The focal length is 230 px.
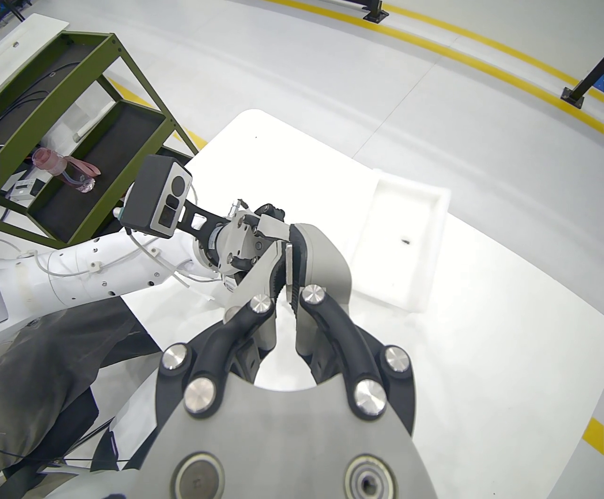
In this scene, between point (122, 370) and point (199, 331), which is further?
point (122, 370)

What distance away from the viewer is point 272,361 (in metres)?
0.42

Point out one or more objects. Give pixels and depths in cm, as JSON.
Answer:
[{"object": "green cart", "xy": [94, 166], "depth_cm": 88.2}, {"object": "shallow white tray", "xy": [425, 207], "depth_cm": 45.6}, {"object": "white table", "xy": [496, 307], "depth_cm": 39.1}, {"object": "key", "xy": [289, 267], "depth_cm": 11.6}]

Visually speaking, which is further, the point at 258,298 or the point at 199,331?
the point at 199,331

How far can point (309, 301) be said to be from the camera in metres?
0.09

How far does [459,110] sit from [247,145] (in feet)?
4.78

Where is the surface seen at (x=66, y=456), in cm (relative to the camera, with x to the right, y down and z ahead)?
(-69.8, 67.2, 61.4)

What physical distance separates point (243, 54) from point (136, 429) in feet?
7.68

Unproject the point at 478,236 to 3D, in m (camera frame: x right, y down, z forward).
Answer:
(0.386, -0.012, 0.439)

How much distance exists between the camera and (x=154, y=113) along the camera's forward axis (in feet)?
3.04

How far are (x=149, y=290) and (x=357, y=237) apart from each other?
47.0 cm

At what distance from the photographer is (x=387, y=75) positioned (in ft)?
4.82

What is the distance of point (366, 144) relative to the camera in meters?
1.30

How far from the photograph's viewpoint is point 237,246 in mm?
230

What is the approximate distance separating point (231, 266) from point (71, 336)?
643mm

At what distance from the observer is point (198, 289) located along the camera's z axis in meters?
0.49

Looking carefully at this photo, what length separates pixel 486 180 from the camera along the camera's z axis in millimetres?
1128

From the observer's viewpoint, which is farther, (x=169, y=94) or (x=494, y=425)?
(x=169, y=94)
